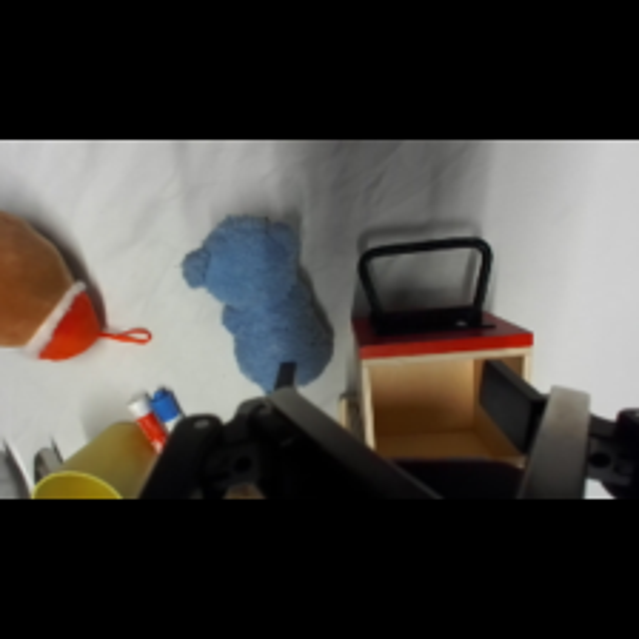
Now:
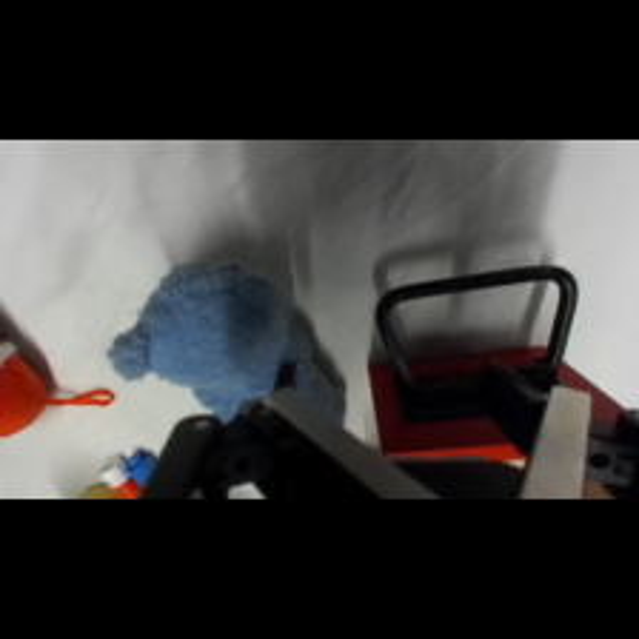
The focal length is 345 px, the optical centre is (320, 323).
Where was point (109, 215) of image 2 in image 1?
[176, 190]
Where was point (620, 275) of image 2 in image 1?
[527, 255]
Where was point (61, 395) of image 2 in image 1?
[110, 331]
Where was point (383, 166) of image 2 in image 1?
[367, 169]
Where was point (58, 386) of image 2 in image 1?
[108, 325]
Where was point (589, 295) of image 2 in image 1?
[507, 268]
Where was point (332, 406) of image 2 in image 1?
[324, 340]
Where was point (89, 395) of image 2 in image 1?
[132, 332]
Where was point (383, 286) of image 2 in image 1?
[364, 249]
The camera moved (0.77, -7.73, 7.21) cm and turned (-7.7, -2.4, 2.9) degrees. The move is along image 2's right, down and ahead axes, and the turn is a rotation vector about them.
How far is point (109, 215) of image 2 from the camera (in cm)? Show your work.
Same point in image 1: (176, 190)
Lens distortion: small
Corrected for the turn = (176, 190) rotated by (7.7, 2.4, -2.9) degrees = (176, 144)
Disparity in y = 144 - 215 = -71 px
Pixels from centre = 144 - 323 = -179 px
Depth = (focal length × move down - pixels from centre × move ahead) / disparity = (345 × (-7.73) - (-179) × 7.21) / (-71) = (-2666.85 - (-1290.59)) / (-71) = -1376.26 / (-71) = 19.4 cm
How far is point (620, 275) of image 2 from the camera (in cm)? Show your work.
Same point in image 1: (527, 255)
Lens distortion: small
Corrected for the turn = (527, 255) rotated by (7.7, 2.4, -2.9) degrees = (551, 191)
Disparity in y = 191 - 275 = -84 px
Pixels from centre = 191 - 323 = -132 px
Depth = (focal length × move down - pixels from centre × move ahead) / disparity = (345 × (-7.73) - (-132) × 7.21) / (-84) = (-2666.85 - (-951.72)) / (-84) = -1715.13 / (-84) = 20.4 cm
